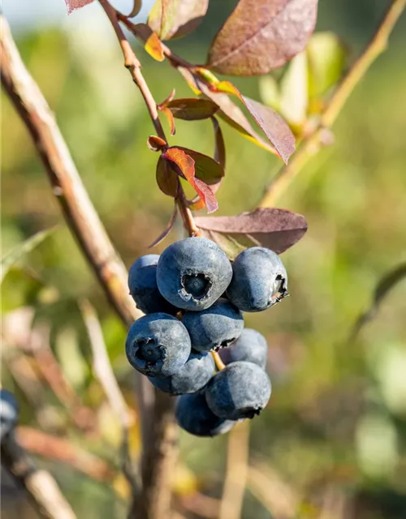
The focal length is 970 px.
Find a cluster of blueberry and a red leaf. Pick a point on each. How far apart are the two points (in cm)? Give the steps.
Cluster of blueberry: at (202, 327), depth ≈ 20.1 cm
Red leaf: at (256, 229), depth ≈ 21.1 cm
Offset across the image ≈ 2.4 cm
Depth offset = 21.1 − 20.1 = 1.0 cm
Total distance = √(offset across the image² + depth offset²) = √(2.4² + 1.0²) = 2.6 cm
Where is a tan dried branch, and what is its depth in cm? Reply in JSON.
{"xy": [110, 385], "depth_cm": 31.1}
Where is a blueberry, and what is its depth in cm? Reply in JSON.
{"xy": [193, 273], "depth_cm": 19.1}
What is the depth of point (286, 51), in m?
0.229
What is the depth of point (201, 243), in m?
0.196
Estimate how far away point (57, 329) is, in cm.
31.9
